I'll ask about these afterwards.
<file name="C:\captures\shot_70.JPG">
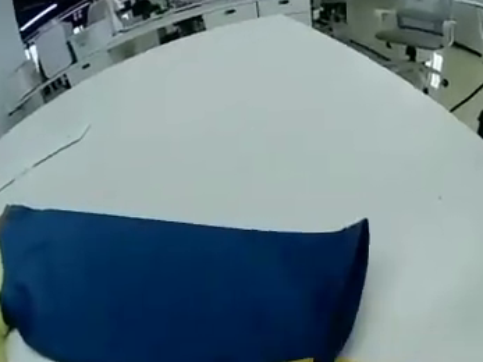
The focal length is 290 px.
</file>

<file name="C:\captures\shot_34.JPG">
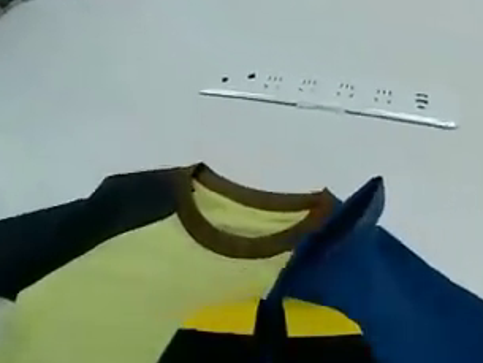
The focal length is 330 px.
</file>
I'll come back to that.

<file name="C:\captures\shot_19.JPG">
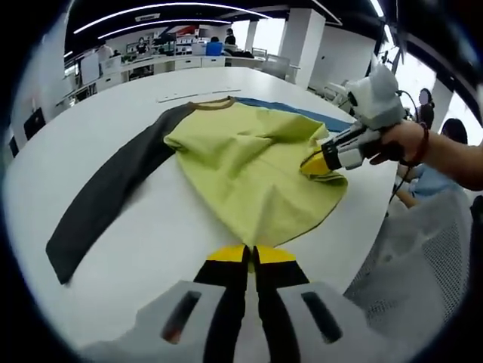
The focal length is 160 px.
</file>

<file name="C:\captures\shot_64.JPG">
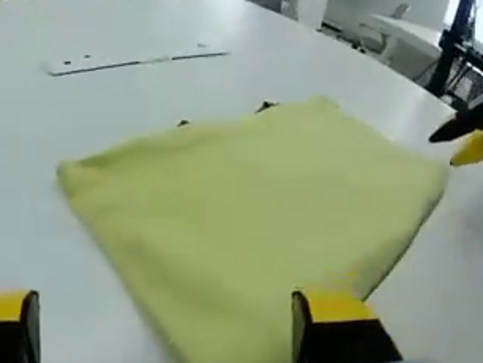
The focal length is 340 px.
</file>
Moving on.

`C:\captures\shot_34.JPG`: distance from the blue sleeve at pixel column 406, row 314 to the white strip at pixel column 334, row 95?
Roughly 9.6 inches.
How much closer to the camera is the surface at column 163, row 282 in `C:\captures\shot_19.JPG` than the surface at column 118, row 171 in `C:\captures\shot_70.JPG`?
7.9 inches.
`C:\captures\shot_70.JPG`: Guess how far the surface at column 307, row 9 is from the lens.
Roughly 77.2 inches.
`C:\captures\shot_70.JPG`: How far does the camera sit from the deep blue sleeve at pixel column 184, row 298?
Roughly 6.4 inches.
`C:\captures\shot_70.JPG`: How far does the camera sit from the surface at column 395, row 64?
Roughly 85.1 inches.
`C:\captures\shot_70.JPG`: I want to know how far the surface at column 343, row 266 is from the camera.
Roughly 5.9 inches.
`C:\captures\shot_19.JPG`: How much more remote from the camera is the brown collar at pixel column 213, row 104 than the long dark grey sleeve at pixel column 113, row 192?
Roughly 8.9 inches.
